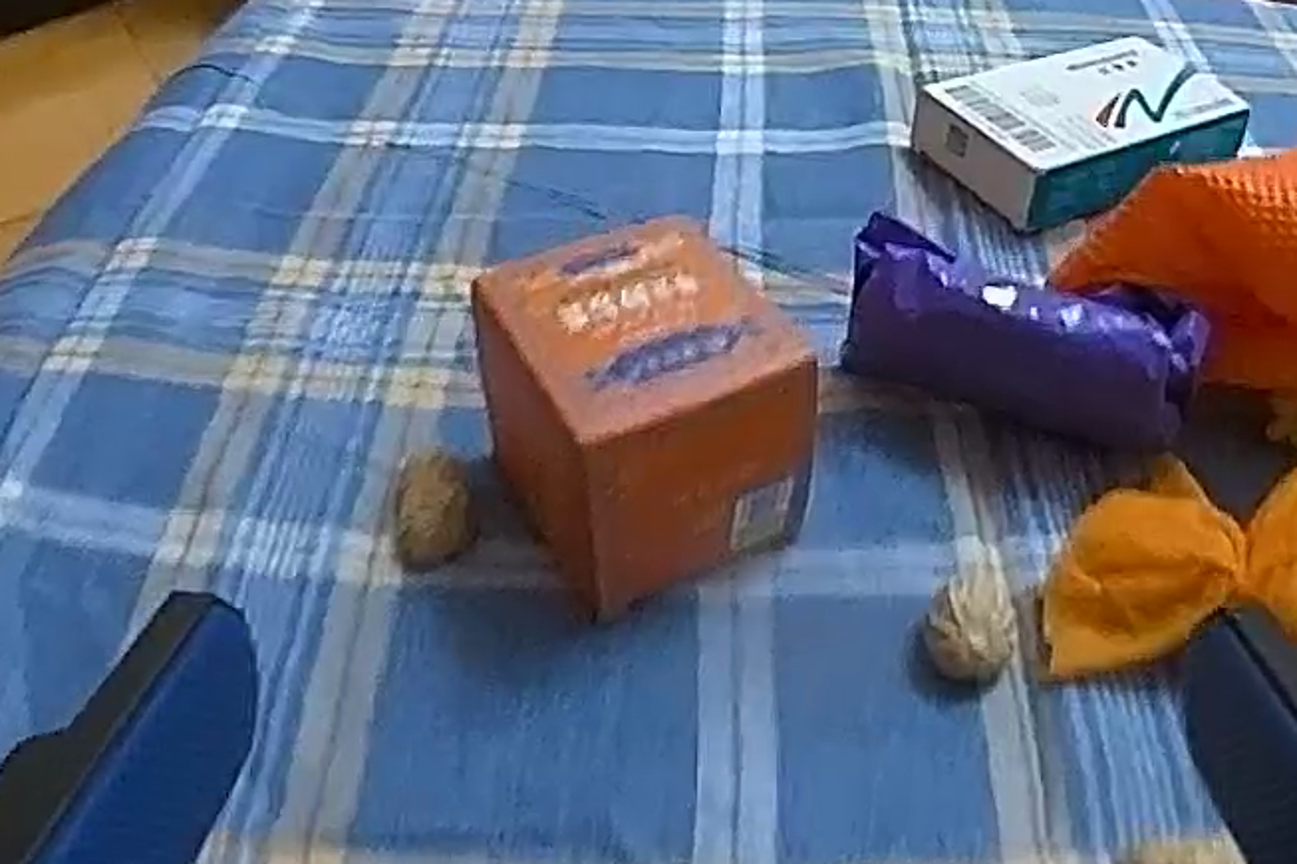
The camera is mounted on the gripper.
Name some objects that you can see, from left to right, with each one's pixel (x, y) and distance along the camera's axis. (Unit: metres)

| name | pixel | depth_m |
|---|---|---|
| peanut | [432, 499] | 0.221 |
| orange cardboard box | [652, 414] | 0.189 |
| peanut | [970, 630] | 0.195 |
| purple wrapped snack | [1113, 366] | 0.226 |

